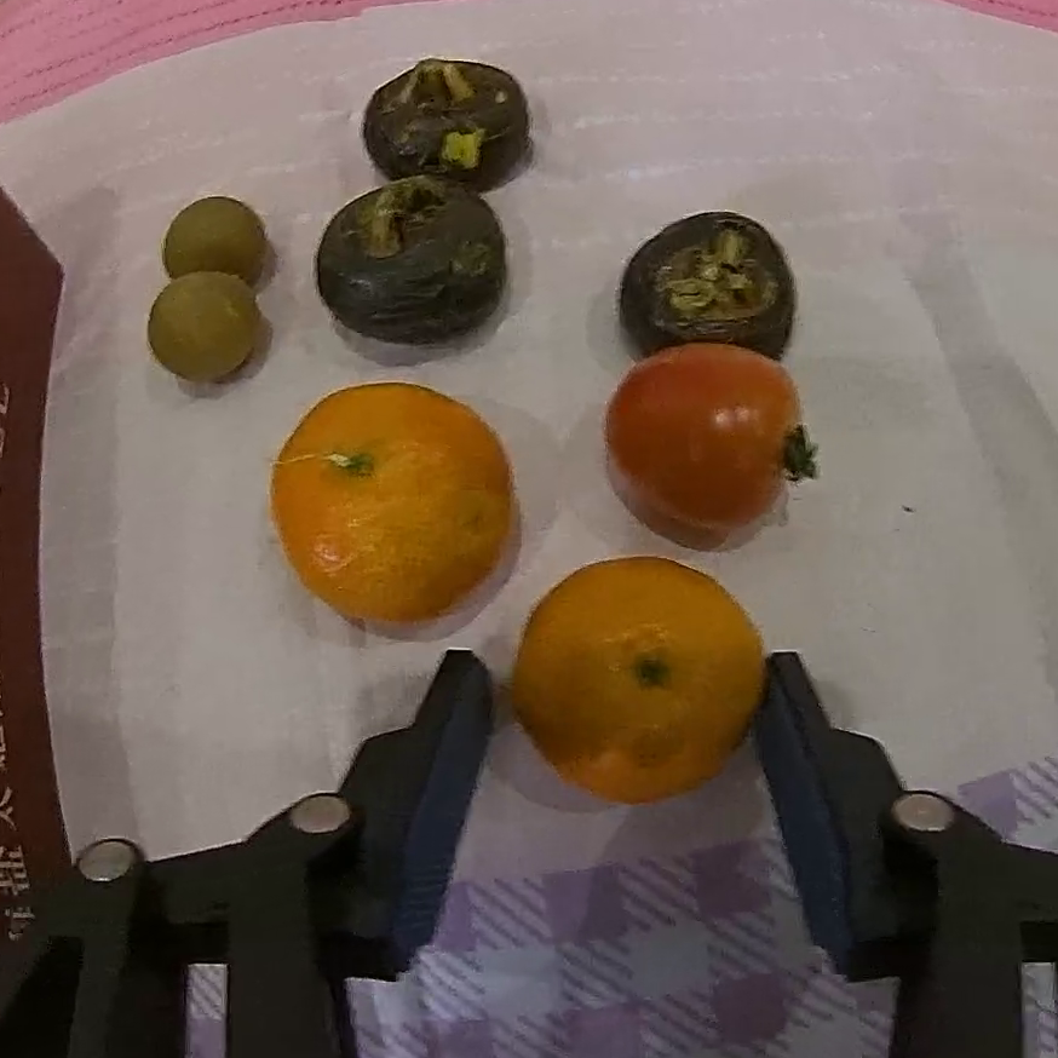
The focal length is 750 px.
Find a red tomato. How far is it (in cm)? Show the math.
Position in the image: (705, 425)
Endpoints: (676, 346), (737, 529)
Apparent size = sqrt((737 - 676)^2 + (529 - 346)^2) = 193 px
True size ≈ 3.2 cm
Depth = focal length * true size / apparent size = 750 * 3.2 / 193 = 12.4 cm
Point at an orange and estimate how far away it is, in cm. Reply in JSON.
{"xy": [638, 671], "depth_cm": 10.2}
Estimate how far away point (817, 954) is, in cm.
10.8
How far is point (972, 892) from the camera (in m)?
0.06
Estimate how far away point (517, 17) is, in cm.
19.7
